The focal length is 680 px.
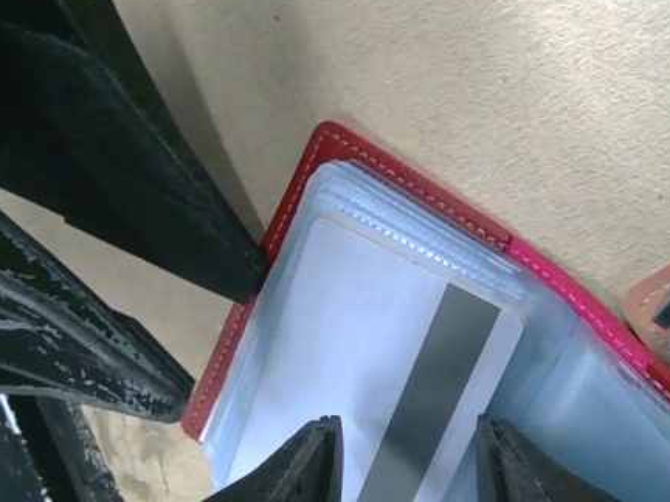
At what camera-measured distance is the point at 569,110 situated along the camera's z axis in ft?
0.472

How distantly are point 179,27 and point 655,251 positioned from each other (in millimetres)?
146

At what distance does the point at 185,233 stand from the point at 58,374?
0.048m

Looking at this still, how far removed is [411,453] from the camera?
155mm

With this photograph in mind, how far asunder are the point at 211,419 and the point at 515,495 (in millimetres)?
115

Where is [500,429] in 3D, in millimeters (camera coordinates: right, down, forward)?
(33, 35, 129)

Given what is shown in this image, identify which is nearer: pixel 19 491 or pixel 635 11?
pixel 635 11

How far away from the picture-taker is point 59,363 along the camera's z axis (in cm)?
14.1

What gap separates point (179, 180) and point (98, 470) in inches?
5.41

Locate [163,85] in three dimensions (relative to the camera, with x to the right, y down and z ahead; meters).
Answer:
(-0.050, -0.049, 0.209)

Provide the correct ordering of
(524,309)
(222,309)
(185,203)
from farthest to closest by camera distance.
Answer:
(222,309) → (185,203) → (524,309)

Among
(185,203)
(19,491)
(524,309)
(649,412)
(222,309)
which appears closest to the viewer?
(649,412)

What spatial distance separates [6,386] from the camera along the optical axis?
0.147 meters

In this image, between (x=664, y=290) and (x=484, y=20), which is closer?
(x=664, y=290)

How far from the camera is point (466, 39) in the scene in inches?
6.13

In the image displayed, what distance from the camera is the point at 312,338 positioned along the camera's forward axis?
0.165 meters

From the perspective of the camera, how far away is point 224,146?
0.653ft

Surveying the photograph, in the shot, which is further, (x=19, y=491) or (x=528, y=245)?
(x=19, y=491)

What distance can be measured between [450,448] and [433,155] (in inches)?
2.73

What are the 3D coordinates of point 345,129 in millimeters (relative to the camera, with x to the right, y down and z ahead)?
(3, -31, 173)

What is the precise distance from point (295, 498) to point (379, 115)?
0.102m

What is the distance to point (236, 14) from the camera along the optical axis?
0.630ft

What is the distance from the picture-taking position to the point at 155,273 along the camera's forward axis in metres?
0.220
